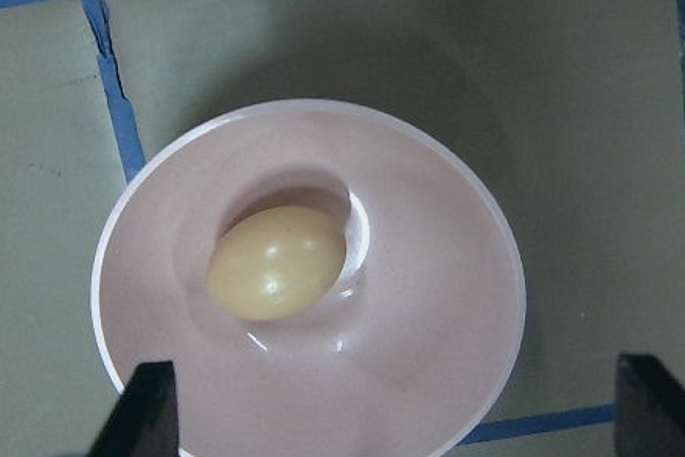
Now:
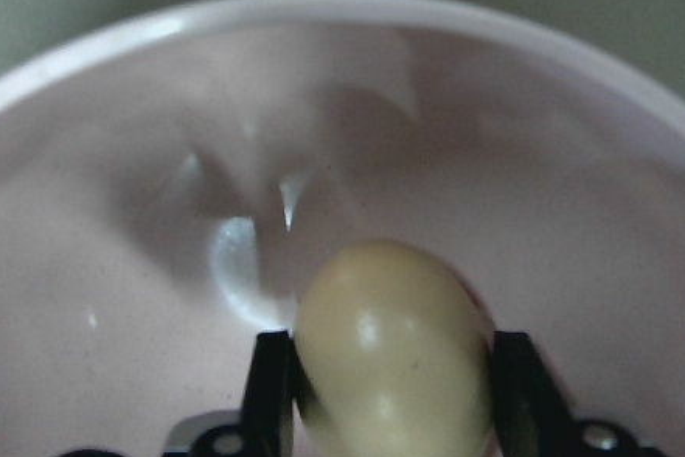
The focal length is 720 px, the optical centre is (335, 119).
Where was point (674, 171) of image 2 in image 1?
[519, 224]
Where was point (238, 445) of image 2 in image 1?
on the gripper
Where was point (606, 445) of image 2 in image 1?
on the gripper
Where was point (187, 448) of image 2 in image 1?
on the gripper
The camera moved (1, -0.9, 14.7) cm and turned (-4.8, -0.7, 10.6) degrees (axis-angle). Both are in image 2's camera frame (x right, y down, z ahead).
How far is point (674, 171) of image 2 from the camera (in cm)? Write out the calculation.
In image 1: (519, 224)
Lens distortion: small
Corrected for the turn = (519, 224) rotated by (4.8, 0.7, -10.6) degrees = (538, 127)
Shift in x = 538 - 674 = -136 px
Pixels from centre = 538 - 335 = 203 px
Depth = (focal length * move right - pixels from centre * move ahead) / shift = (720 * 1 - 203 * 14.7) / (-136) = (720 - 2984.1) / (-136) = -2264.1 / (-136) = 16.6 cm
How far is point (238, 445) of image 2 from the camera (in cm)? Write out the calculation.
In image 1: it moves with the camera, so can't triangulate
Depth by eye: about 11.2 cm
